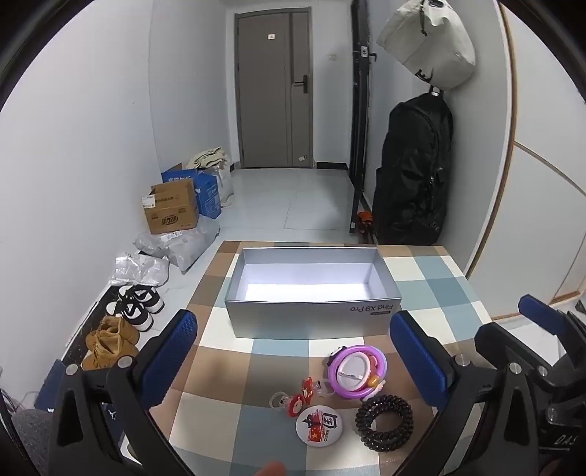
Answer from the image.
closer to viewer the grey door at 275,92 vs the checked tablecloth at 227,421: checked tablecloth
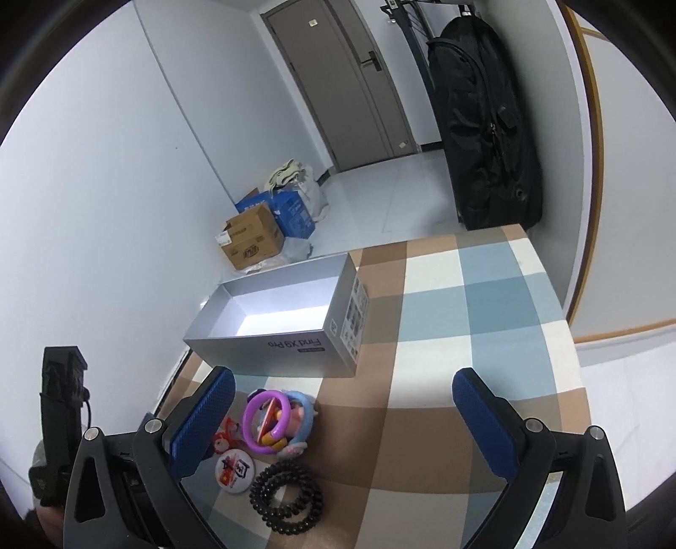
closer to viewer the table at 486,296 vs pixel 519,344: pixel 519,344
